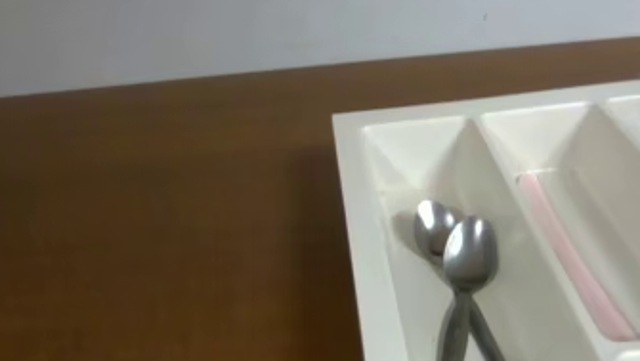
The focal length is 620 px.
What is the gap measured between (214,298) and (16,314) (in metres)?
0.12

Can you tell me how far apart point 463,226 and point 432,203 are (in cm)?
3.2

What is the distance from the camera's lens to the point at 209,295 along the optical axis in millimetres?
364

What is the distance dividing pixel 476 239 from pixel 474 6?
0.34m

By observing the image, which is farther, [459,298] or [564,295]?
[459,298]

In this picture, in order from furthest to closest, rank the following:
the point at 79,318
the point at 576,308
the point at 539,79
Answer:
the point at 539,79, the point at 79,318, the point at 576,308

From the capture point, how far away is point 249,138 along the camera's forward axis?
1.694ft

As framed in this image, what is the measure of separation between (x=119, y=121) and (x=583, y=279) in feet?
1.37

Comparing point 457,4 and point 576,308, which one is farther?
point 457,4

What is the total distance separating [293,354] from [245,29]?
38.4 cm

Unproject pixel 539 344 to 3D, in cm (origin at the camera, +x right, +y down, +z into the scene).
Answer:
(10.2, 7.6, 28.2)

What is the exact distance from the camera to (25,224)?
44.8 cm

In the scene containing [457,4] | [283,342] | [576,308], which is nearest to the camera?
[576,308]

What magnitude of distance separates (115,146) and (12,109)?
165 mm

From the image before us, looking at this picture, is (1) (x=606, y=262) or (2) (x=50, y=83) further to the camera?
(2) (x=50, y=83)

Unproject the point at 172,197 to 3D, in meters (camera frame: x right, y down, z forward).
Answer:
(-0.107, 0.013, 0.456)

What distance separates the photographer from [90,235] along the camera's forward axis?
0.43 meters

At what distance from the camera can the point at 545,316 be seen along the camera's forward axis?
0.28m

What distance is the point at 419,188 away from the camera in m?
0.42

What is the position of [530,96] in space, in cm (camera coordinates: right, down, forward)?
(14.1, -5.6, 41.5)

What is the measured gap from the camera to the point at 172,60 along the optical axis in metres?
0.63

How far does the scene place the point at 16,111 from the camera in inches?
24.27

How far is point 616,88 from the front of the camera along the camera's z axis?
41.1 centimetres
